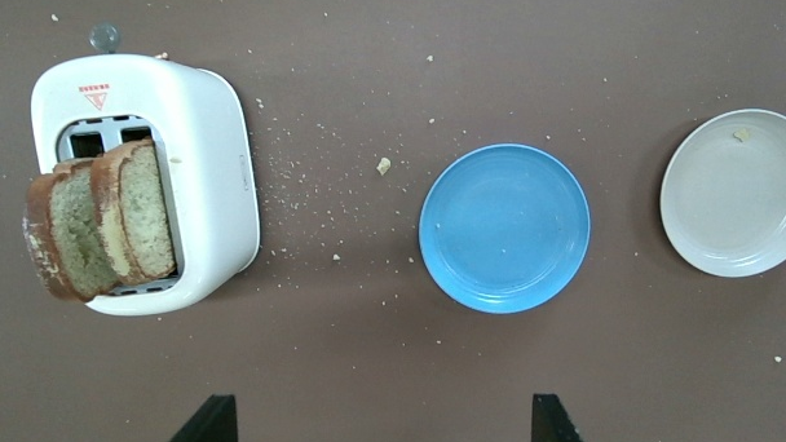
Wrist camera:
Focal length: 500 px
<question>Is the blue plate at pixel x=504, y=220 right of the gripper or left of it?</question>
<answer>right</answer>
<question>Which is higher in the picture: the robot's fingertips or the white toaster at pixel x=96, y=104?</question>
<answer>the white toaster at pixel x=96, y=104</answer>
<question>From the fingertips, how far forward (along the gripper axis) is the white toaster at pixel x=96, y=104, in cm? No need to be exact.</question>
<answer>25 cm</answer>
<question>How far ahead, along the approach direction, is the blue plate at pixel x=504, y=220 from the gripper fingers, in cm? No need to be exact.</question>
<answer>43 cm</answer>
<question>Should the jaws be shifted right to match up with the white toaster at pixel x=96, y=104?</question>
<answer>no</answer>
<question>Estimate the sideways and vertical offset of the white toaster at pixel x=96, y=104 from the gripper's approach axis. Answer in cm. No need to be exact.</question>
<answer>left by 25 cm, up by 13 cm</answer>
